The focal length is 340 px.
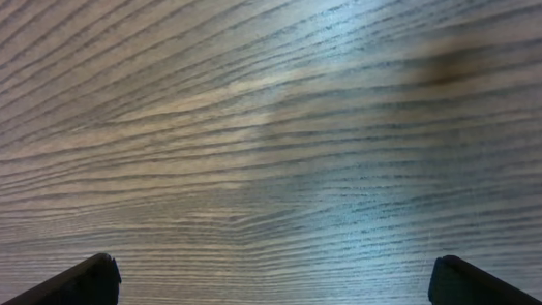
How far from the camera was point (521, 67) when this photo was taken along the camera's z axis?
4.99 inches

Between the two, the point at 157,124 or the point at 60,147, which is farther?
the point at 60,147

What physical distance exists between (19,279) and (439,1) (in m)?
0.377

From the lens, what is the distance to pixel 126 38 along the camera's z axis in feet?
0.584

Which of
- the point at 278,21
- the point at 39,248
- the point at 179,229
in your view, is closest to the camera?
the point at 278,21

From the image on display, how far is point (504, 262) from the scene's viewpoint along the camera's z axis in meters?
0.155

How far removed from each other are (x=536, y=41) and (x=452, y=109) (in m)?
0.036

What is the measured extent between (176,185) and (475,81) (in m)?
0.163

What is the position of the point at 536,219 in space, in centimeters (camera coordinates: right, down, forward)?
(11.6, 2.9, 14.4)

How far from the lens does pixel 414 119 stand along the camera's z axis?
0.146 m

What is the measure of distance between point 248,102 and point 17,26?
0.500 ft

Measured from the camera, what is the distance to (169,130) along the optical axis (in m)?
0.190

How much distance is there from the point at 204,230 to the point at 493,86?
16.8 cm

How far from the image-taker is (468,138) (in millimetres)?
142

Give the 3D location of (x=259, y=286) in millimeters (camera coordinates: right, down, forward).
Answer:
(-7, 84, 210)

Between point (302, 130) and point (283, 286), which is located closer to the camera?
point (302, 130)

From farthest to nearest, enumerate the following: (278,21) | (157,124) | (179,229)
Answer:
(179,229)
(157,124)
(278,21)

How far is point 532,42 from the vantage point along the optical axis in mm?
123

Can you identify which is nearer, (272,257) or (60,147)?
(272,257)

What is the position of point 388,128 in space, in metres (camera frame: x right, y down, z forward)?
(0.053, -0.011, 0.151)

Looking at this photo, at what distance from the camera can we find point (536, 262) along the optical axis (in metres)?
0.150

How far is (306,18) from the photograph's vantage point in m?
0.146

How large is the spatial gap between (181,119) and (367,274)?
0.132 m
